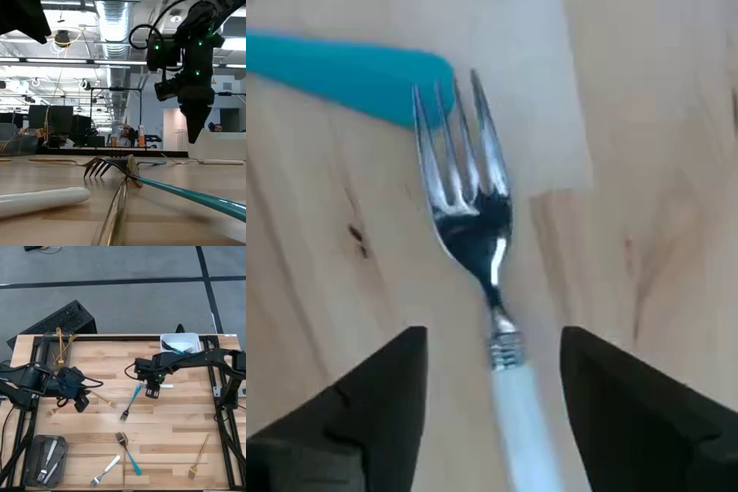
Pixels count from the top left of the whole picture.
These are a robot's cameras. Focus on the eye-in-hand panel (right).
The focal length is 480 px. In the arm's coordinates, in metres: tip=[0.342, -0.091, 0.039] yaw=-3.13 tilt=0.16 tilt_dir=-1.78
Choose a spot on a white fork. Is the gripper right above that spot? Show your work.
White fork: at (497, 317)
Spot straight below the gripper: (482, 299)
Offset right in the picture ≈ 0.005 m
Offset up in the picture ≈ -0.006 m
Picture right, in the arm's axes = (cos(yaw), sin(yaw)) = (cos(-3.13), sin(-3.13)) = (-1.000, -0.012)
Picture up, in the arm's axes = (-sin(yaw), cos(yaw)) = (0.012, -1.000)
Move = offset right * picture right + offset up * picture up = 0.005 * (-1.000, -0.012) + (-0.006) * (0.012, -1.000) = (-0.005, 0.006) m
New position = tip + move = (0.342, -0.091) + (-0.005, 0.006) = (0.337, -0.085) m
Distance to move = sqrt((-0.005)^2 + 0.006^2) = 0.008 m
Lined up (within 0.02 m)? 0.008 < 0.02, so yes
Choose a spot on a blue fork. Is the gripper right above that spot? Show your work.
Blue fork: at (253, 55)
Spot straight below the gripper: (482, 299)
Offset right in the picture ≈ -0.064 m
Offset up in the picture ≈ 0.071 m
Picture right, in the arm's axes = (cos(yaw), sin(yaw)) = (cos(-3.13), sin(-3.13)) = (-1.000, -0.012)
Picture up, in the arm's axes = (-sin(yaw), cos(yaw)) = (0.012, -1.000)
Move = offset right * picture right + offset up * picture up = -0.064 * (-1.000, -0.012) + 0.071 * (0.012, -1.000) = (0.065, -0.070) m
New position = tip + move = (0.342, -0.091) + (0.065, -0.070) = (0.407, -0.161) m
Distance to move = sqrt(0.065^2 + (-0.070)^2) = 0.096 m
Lined up (within 0.02 m)? 0.096 >= 0.02, so no
